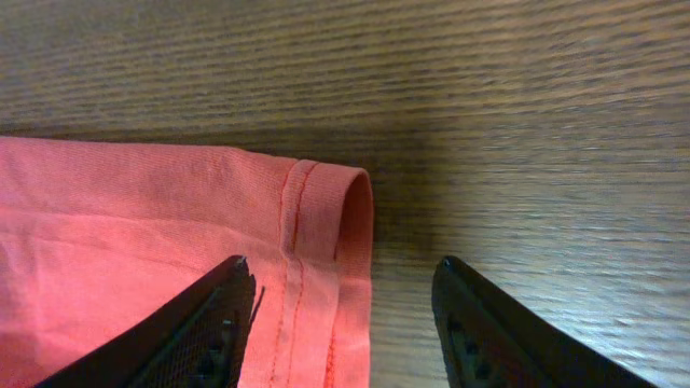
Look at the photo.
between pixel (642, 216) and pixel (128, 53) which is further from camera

pixel (128, 53)

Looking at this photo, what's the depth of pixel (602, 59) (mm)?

87

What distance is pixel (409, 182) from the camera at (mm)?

104

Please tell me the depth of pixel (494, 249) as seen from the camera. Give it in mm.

100

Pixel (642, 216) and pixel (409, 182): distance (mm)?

60

